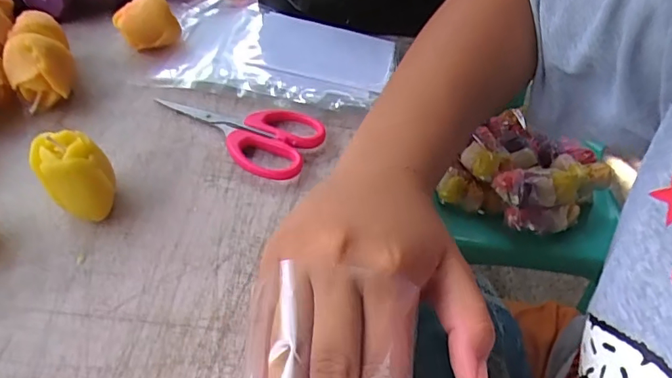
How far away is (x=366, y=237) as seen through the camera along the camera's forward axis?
20.0cm

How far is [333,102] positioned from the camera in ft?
1.122

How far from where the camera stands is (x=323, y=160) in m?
0.312

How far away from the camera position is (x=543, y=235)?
0.718 meters

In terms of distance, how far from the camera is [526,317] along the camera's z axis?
1.485 ft

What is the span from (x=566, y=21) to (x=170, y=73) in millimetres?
259

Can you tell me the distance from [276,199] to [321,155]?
48mm

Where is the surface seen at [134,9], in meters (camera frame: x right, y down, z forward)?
(-0.142, -0.127, 0.352)

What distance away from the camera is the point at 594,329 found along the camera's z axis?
24.8 centimetres

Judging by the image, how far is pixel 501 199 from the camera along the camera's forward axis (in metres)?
0.747

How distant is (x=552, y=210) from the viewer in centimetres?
71.2

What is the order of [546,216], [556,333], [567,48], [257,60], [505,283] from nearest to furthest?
[567,48] < [257,60] < [556,333] < [546,216] < [505,283]

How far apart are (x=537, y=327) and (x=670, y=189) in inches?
9.94

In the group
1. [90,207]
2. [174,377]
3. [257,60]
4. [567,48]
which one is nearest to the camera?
[174,377]

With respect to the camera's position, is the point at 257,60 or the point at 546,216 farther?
the point at 546,216

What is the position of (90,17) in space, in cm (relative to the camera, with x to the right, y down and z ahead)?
(-19.9, -13.9, 40.6)

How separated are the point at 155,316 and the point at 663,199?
237 millimetres

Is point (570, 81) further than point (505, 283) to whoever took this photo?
No

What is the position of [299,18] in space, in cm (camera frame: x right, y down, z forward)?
(-2.9, -13.5, 39.2)

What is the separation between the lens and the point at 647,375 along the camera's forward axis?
21.9 centimetres

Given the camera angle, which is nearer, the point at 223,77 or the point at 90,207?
the point at 90,207

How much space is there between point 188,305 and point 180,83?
0.171 m

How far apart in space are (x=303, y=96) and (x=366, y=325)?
19.6 cm
